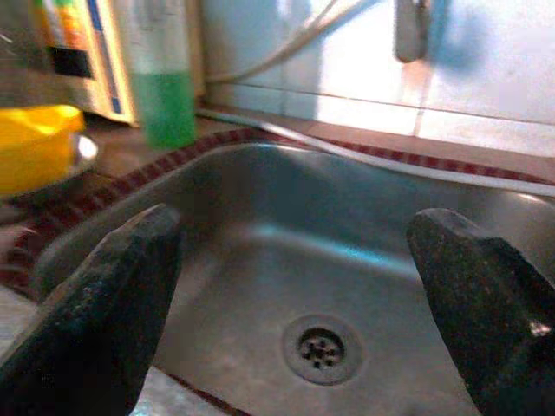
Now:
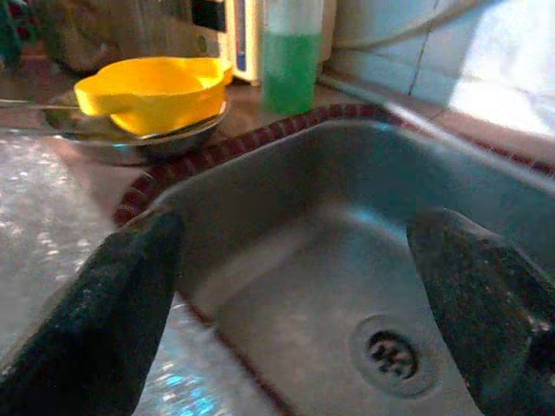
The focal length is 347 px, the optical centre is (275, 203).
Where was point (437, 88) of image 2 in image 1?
[303, 107]
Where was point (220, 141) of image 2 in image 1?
[107, 184]
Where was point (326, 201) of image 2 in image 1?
[229, 225]
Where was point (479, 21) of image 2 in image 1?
[322, 48]
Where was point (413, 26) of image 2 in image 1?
[271, 57]
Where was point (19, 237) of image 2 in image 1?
out of view
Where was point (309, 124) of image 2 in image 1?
[197, 154]
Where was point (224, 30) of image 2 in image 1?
[91, 77]
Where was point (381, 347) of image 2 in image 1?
[309, 344]
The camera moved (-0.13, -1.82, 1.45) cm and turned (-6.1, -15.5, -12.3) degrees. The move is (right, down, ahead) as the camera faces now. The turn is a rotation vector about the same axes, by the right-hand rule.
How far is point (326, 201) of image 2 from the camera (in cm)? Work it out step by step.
Match in image 1: (229, 225)
Lens distortion: small
Without the rotation = (229, 225) rotated by (6.1, 15.5, 12.3) degrees = (323, 188)
Parallax in y = 188 − 201 = -13 px
Pixels from centre = 188 − 203 = -15 px
Depth = (focal length × move down − pixels from centre × move ahead) ÷ parallax = (347 × (-1.82) − (-15) × 1.45) ÷ (-13) = (-631.54 − (-21.75)) ÷ (-13) = -609.79 ÷ (-13) = 46.9 cm
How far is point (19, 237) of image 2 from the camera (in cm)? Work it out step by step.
Match in image 1: out of view, so can't triangulate
Estimated depth ≈ 18.8 cm
